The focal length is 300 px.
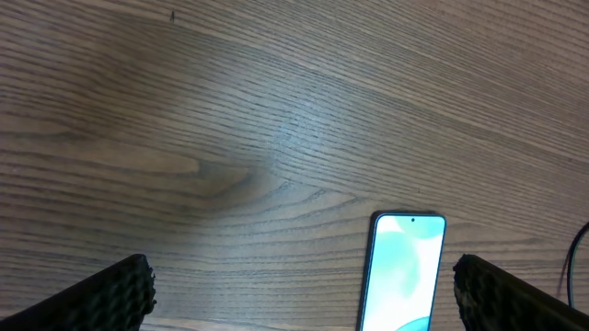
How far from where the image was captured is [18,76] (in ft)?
0.594

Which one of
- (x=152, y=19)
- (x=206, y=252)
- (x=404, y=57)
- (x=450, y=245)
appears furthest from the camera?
(x=450, y=245)

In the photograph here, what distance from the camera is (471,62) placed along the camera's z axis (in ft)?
0.892

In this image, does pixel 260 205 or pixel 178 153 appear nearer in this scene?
pixel 178 153

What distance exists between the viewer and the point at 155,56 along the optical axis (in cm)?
20.0

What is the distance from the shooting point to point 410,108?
260 mm

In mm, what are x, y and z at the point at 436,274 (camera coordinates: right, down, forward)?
(133, 102, 280)

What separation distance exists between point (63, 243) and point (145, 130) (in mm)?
94

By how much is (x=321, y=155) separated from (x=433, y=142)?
0.109m

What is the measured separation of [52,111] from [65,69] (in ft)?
0.092

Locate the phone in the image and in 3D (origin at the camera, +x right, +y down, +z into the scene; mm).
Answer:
[399,270], at (94, 94, 268)

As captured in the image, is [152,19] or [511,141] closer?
[152,19]

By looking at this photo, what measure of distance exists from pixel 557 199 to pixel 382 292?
234 millimetres

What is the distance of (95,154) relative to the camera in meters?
0.198

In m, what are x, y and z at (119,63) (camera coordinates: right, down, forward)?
(-0.116, -0.067, 0.195)

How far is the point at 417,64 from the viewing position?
0.256 metres

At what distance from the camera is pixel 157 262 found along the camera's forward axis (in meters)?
0.217

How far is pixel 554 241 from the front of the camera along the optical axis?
1.098ft
